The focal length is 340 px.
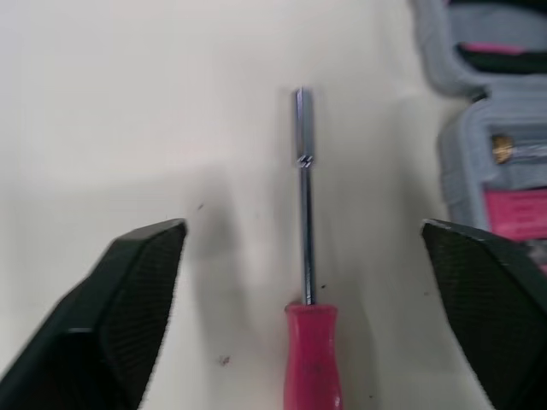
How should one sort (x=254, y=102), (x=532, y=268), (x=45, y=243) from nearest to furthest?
(x=532, y=268) → (x=45, y=243) → (x=254, y=102)

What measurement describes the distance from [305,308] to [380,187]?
60 mm

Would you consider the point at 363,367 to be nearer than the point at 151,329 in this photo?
No

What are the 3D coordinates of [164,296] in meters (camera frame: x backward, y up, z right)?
(-0.080, -0.022, -0.026)

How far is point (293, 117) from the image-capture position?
0.14 metres

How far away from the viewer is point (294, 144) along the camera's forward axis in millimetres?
140

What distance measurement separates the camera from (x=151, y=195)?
0.13m

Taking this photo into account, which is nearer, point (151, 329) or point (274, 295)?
point (151, 329)

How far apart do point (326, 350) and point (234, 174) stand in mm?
72

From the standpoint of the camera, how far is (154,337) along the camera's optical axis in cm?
7.4

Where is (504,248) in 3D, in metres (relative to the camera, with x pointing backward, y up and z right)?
(-0.070, -0.009, 0.049)

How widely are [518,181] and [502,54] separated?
0.186 ft

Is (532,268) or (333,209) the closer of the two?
(532,268)

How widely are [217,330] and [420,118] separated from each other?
0.12 metres

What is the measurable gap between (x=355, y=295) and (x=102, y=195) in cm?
10.3

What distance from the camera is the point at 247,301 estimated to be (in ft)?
0.41

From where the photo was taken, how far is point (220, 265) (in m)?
0.13

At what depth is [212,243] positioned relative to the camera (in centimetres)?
12.7

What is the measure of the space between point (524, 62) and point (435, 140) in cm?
5.2

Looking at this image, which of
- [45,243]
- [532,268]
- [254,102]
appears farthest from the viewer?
[254,102]

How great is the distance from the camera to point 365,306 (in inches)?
5.12

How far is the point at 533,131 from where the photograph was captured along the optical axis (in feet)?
0.48

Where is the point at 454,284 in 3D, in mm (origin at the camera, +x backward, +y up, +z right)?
(-83, -20, 45)
